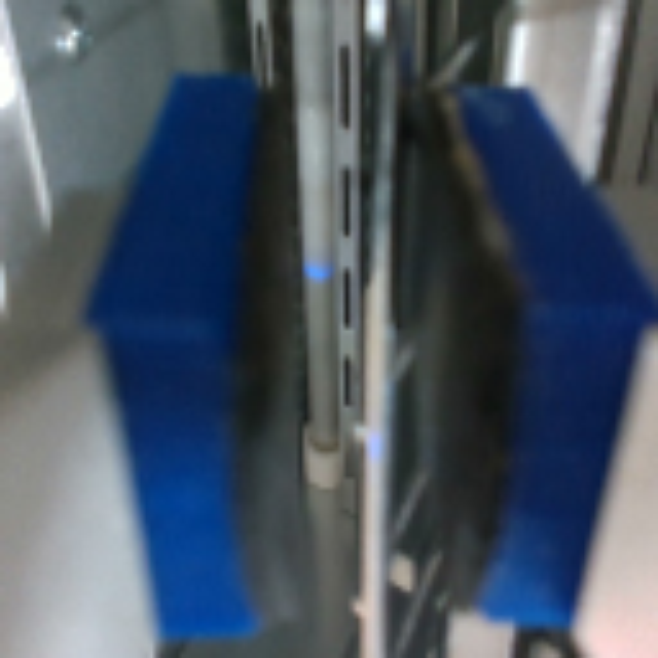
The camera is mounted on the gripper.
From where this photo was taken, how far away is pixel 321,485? The camera sees pixel 321,485 at a depth of 0.213 m.
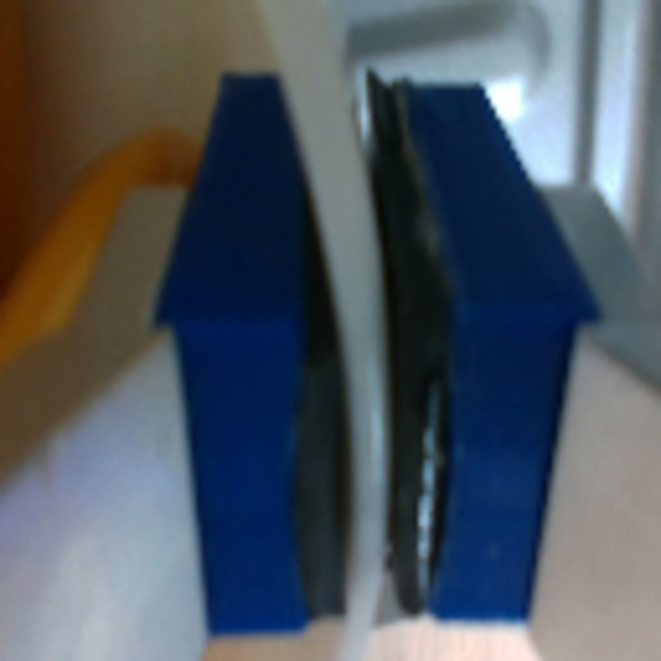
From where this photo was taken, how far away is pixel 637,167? The camera sees pixel 637,167 at a depth of 0.204 m.
